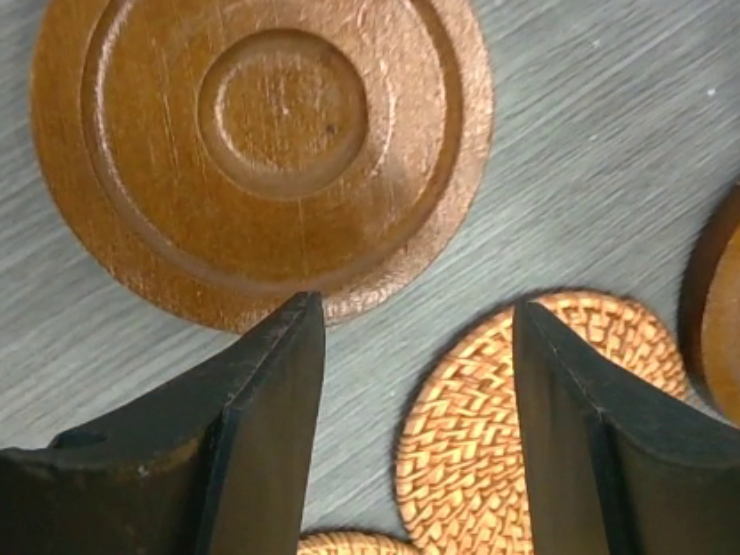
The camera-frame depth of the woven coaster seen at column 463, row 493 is 22cm.
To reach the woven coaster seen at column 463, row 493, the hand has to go right.
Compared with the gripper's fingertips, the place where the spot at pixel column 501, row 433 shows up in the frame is lower.
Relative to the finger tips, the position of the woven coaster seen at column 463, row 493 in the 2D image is lower.
